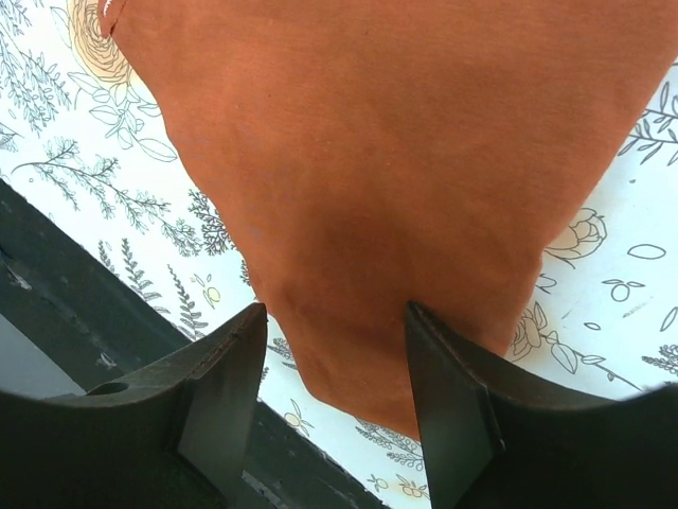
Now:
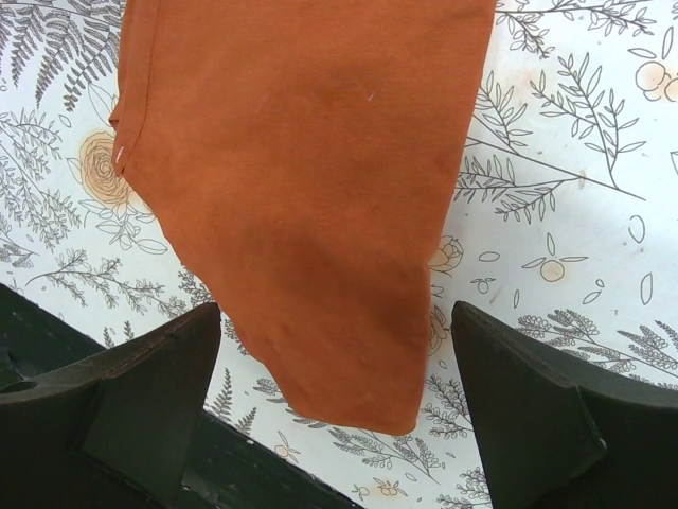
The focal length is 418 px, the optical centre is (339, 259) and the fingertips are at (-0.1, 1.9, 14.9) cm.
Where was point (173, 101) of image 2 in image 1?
out of view
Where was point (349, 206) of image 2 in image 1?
[440, 137]
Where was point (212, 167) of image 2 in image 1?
[241, 43]
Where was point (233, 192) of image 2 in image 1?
[268, 87]
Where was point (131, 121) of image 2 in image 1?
out of view
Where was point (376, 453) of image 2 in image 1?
[406, 451]
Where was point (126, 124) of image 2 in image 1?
out of view
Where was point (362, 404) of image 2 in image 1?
[398, 401]
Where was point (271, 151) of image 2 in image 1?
[333, 29]
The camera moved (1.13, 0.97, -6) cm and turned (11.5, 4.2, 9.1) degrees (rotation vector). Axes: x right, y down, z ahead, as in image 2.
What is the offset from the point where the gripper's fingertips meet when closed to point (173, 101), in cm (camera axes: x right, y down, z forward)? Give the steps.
Same point in image 1: out of view, so can't triangulate
Estimated depth ≈ 19.4 cm
Right of the camera = (x − centre x) × depth ÷ focal length = (173 − 339) × 19.4 ÷ 418 = -7.7 cm
Down from the camera = (y − centre y) × depth ÷ focal length = (101 − 259) × 19.4 ÷ 418 = -7.3 cm
Offset = (right, down, depth) − fingertips = (-7.7, -7.3, 19.4) − (-0.1, 1.9, 14.9) = (-7.6, -9.2, 4.5) cm
Between the fingers? no
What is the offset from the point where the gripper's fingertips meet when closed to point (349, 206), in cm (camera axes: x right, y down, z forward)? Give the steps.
Same point in image 1: (440, 137)
Lens distortion: small
With the camera's turn undone = (440, 137) rotated by (-11.5, -4.2, -9.1) degrees = (392, 214)
Shift in x = 392 − 349 = 43 px
Pixels from centre = 392 − 339 = 53 px
Depth = (focal length × move right − pixels from centre × move ahead) ÷ shift = (418 × 1.13 − 53 × (-6)) ÷ 43 = (472.34 − (-318)) ÷ 43 = 790.34 ÷ 43 = 18.4 cm
Right of the camera = (x − centre x) × depth ÷ focal length = (349 − 339) × 18.4 ÷ 418 = 0.4 cm
Down from the camera = (y − centre y) × depth ÷ focal length = (206 − 259) × 18.4 ÷ 418 = -2.3 cm
Offset = (right, down, depth) − fingertips = (0.4, -2.3, 18.4) − (-0.1, 1.9, 14.9) = (0.5, -4.2, 3.5) cm
Between the fingers? no
